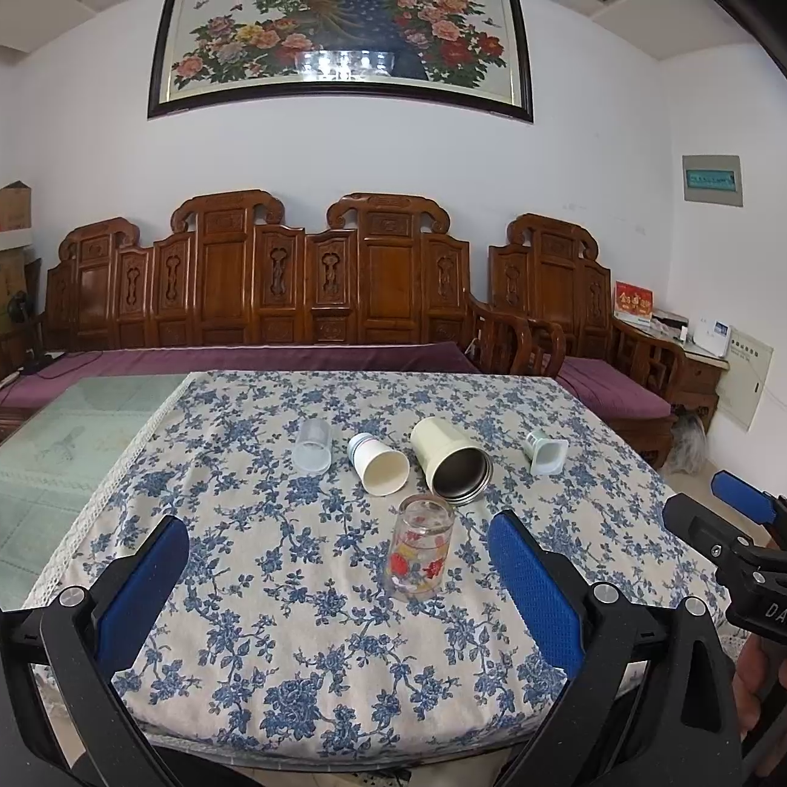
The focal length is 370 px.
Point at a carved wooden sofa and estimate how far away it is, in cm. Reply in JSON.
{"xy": [280, 290], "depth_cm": 149.5}
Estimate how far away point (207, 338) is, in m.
1.532
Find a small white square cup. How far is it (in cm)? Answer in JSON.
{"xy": [545, 454], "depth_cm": 53.7}
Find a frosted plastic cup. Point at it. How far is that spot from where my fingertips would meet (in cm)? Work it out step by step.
Where the fingertips would meet: pixel (338, 508), depth ≈ 13.1 cm
Frosted plastic cup: pixel (313, 445), depth ≈ 54.3 cm
Ahead = object depth - fingertip depth = 54.3 - 13.1 = 41.2 cm
Right of the fingertips ≈ -3.8 cm
Down from the fingertips ≈ 1.5 cm
Distance = sqrt(ahead^2 + right^2 + down^2) = sqrt(41.2^2 + (-3.8)^2 + 1.5^2) = 41.4 cm
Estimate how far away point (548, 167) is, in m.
1.285
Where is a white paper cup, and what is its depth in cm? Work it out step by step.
Location: (379, 466)
Edge pixels: (356, 473), (399, 451)
Span in the image = sqrt((399 - 356)^2 + (473 - 451)^2) = 48 px
Physical span ≈ 6.5 cm
Depth = focal length * physical span / span in the image = 370 * 6.5 / 48 = 50.1 cm
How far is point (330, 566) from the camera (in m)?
0.395
